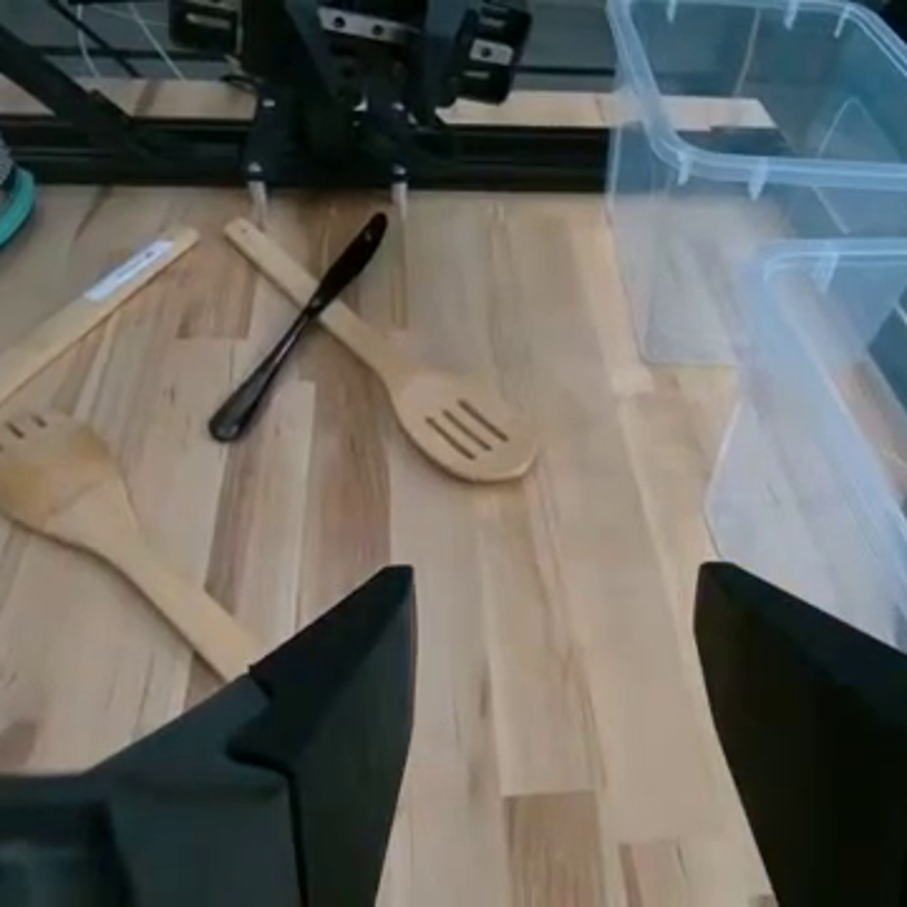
The lateral correction needed for the wooden spoon at <49, 477> is to the left.
In the left-right direction, the dark utensil at <233, 419> is displaced from the claw by 15.8 cm to the left.
